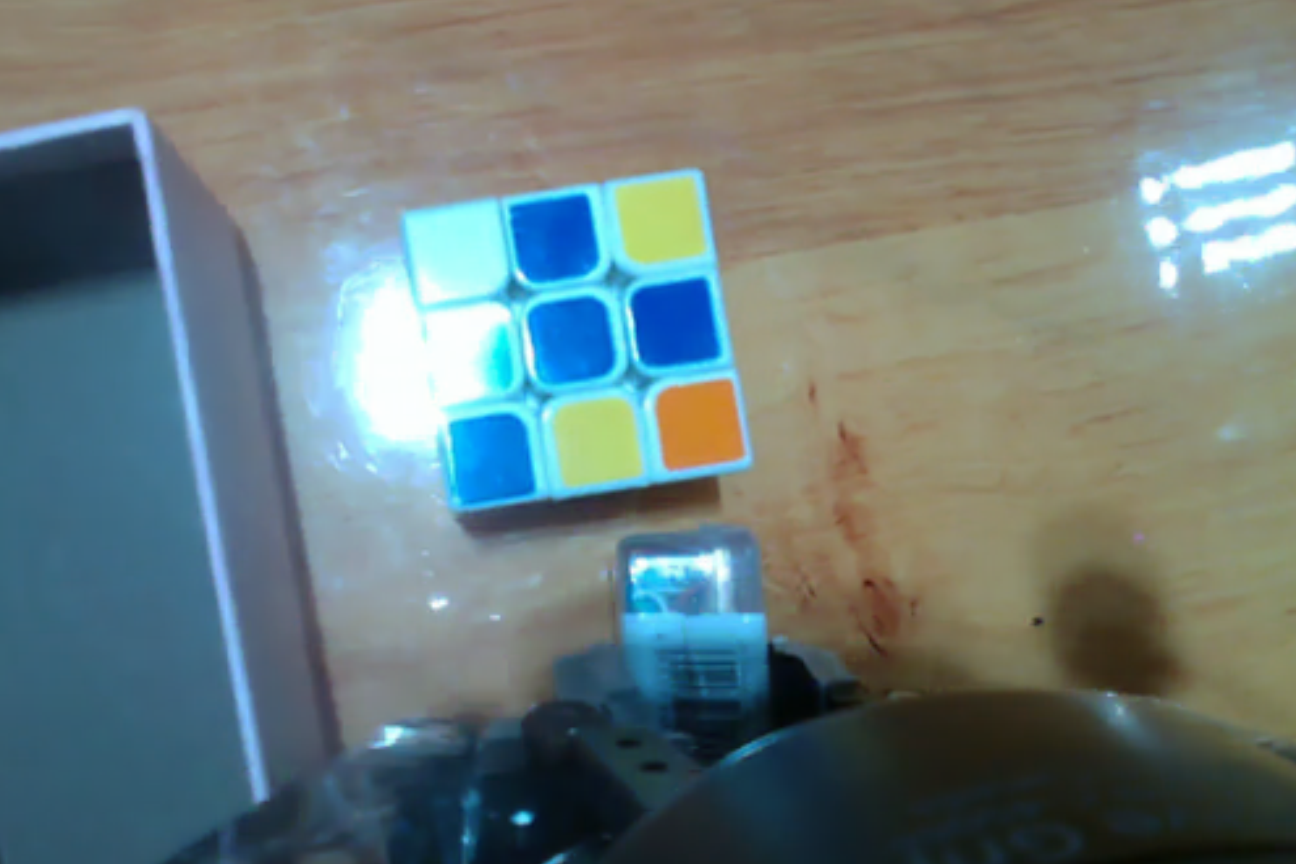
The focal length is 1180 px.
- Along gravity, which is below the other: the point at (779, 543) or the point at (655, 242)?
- The point at (779, 543).
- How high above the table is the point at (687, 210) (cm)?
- Approximately 5.7 centimeters.
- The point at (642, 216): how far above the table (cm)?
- Approximately 5.7 centimeters.
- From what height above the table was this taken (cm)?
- Approximately 26.4 centimeters.
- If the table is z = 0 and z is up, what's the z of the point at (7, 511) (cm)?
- Approximately 0.0 centimeters.
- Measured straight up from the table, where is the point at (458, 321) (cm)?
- Approximately 5.7 centimeters.
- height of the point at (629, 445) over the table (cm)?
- Approximately 5.7 centimeters.
